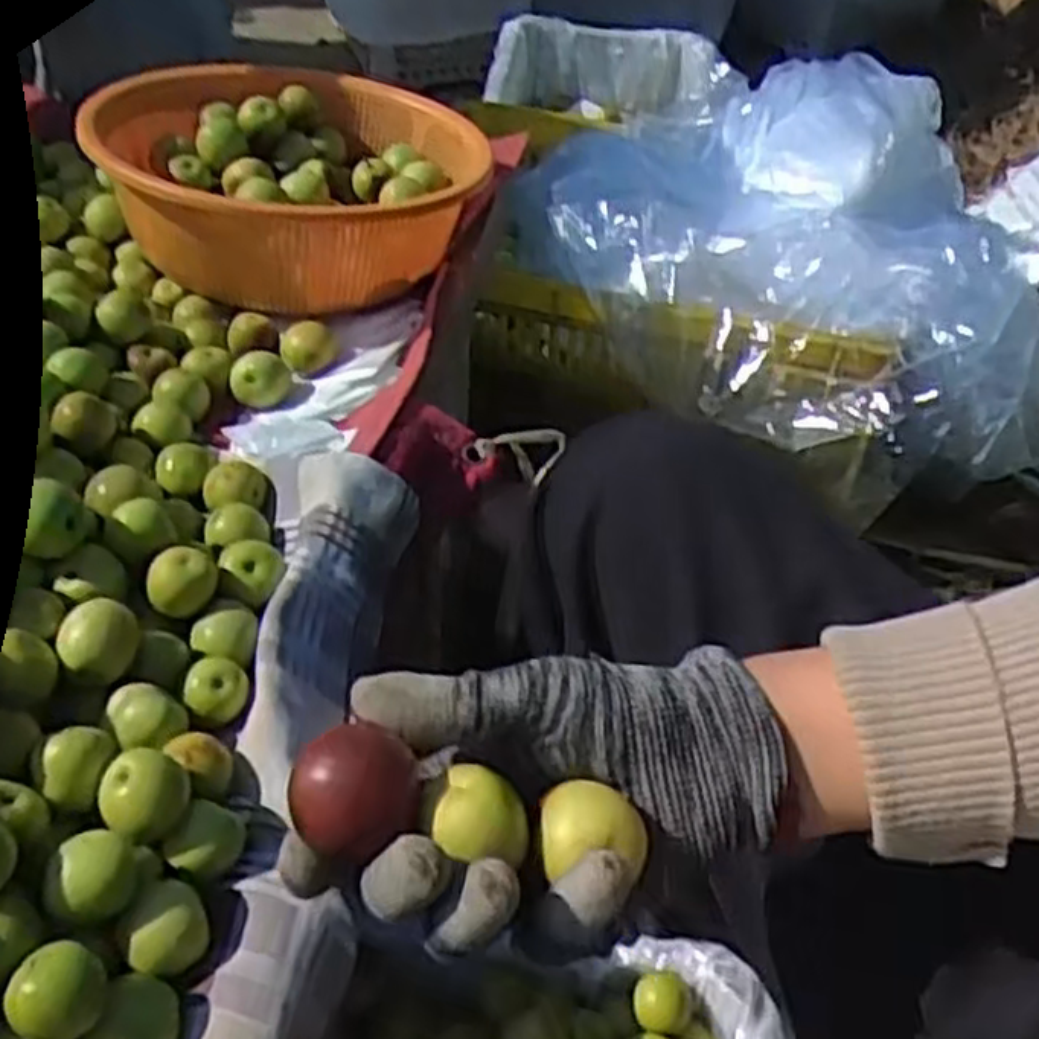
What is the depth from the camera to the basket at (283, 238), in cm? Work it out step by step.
Edge pixels: (75, 129), (494, 172)
Physical size parallel to the image plane ≈ 30.6 cm
Size in the image = √((494 − 75)² + (172 − 129)²) = 421 px
Focal length ≈ 1100 px
Depth = focal length × physical size / size in the image = 1100 × 30.6 / 421 = 80.0 cm
